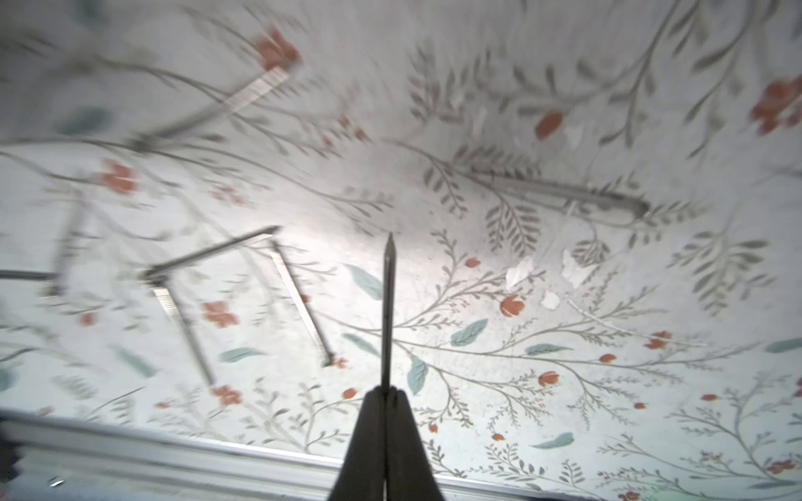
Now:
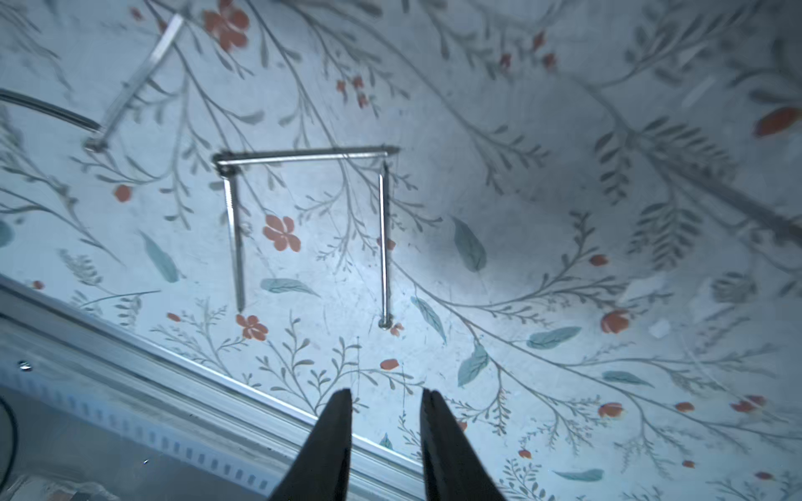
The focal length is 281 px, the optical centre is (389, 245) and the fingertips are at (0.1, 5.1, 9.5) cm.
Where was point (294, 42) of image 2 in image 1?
[170, 176]
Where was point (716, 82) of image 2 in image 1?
[488, 111]
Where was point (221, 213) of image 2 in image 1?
[165, 314]
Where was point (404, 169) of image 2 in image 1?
[290, 239]
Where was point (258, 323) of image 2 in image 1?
[231, 390]
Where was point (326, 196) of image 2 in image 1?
[241, 276]
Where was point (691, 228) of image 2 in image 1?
[530, 218]
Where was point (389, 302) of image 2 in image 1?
[325, 343]
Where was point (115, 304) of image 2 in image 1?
[111, 408]
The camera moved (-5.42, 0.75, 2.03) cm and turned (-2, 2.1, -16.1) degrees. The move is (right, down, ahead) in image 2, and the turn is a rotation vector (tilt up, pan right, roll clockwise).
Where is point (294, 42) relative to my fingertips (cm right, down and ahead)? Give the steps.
Match in image 1: (170, 176)
Lens distortion: small
Without the rotation = (170, 176) rotated by (2, -2.1, 16.1) degrees = (181, 101)
Disparity in x = 181 - 294 = -113 px
Pixels from centre = 181 - 389 = -208 px
Depth = (focal length * move right - pixels from centre * move ahead) / disparity = (281 * (-5.42) - (-208) * 2.03) / (-113) = (-1523.02 - (-422.24)) / (-113) = -1100.78 / (-113) = 9.7 cm
Right of the camera ≈ -3.3 cm
Down from the camera ≈ -6.5 cm
From the fingertips = (right, down, depth) - fingertips = (-3.3, -6.5, 9.7) - (0.1, 5.1, 9.5) = (-3.4, -11.6, 0.2) cm
Between the fingers? no
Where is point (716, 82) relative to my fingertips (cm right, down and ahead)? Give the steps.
Match in image 1: (488, 111)
Lens distortion: small
Without the rotation = (488, 111) rotated by (2, -2.1, 16.1) degrees = (513, 133)
Disparity in x = 513 - 716 = -203 px
Pixels from centre = 513 - 389 = 124 px
Depth = (focal length * move right - pixels from centre * move ahead) / disparity = (281 * (-5.42) - 124 * 2.03) / (-203) = (-1523.02 - 251.72) / (-203) = -1774.74 / (-203) = 8.7 cm
Right of the camera ≈ 10.2 cm
Down from the camera ≈ -4.7 cm
From the fingertips = (right, down, depth) - fingertips = (10.2, -4.7, 8.7) - (0.1, 5.1, 9.5) = (10.1, -9.8, -0.8) cm
Between the fingers? no
